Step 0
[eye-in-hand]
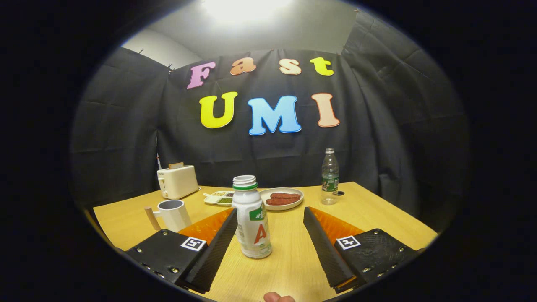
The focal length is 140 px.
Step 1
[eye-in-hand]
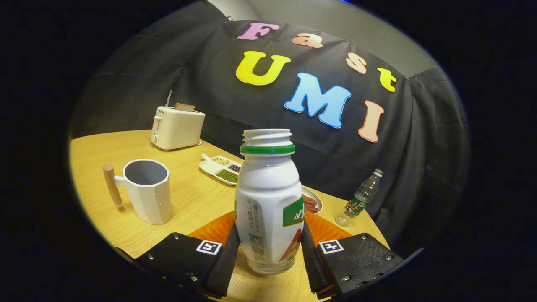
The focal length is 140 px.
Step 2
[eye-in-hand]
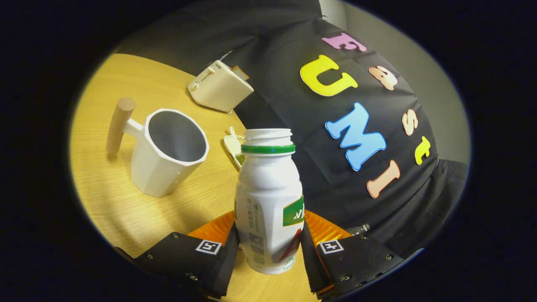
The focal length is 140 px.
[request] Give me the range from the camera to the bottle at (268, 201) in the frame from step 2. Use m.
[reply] 0.080 metres.
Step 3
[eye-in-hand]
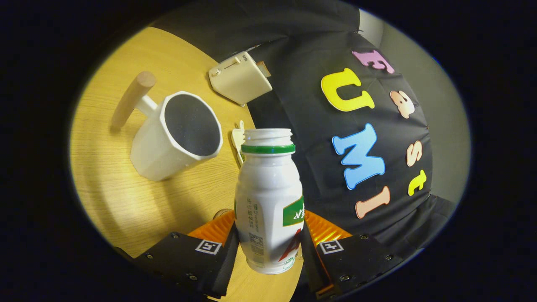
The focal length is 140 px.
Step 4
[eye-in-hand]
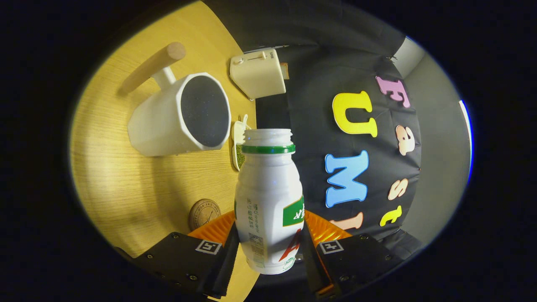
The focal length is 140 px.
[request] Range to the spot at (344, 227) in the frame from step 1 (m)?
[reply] 0.320 metres.
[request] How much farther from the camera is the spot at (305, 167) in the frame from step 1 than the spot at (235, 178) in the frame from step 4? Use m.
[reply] 0.355 metres.
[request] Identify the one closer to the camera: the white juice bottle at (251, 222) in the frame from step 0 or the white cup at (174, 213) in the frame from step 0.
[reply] The white juice bottle.
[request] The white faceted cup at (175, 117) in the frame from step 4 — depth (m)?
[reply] 0.072 metres.
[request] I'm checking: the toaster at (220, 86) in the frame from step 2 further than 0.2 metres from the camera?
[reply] Yes.
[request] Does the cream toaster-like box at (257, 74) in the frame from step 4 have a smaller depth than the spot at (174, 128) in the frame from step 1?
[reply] Yes.
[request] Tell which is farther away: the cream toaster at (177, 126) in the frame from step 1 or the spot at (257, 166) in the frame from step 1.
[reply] The cream toaster at (177, 126) in the frame from step 1.
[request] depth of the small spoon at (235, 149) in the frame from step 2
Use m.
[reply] 0.372 metres.
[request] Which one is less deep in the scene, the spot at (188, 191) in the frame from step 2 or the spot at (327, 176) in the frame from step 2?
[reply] The spot at (188, 191) in the frame from step 2.
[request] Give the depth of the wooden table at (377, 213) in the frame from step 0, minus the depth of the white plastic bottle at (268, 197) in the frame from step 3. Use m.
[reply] 0.204 metres.
